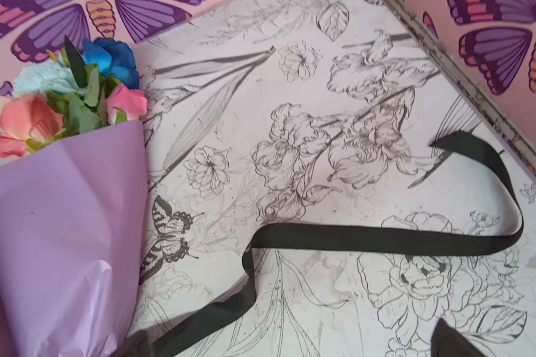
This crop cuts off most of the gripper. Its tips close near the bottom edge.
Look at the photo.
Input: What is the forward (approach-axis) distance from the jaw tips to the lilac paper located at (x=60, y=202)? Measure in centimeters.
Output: 17.4 cm
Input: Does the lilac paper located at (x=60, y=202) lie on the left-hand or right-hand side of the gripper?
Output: Left
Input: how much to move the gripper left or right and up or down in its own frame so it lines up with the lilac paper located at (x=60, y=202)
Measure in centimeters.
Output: 21.5 cm left; 5.0 cm down
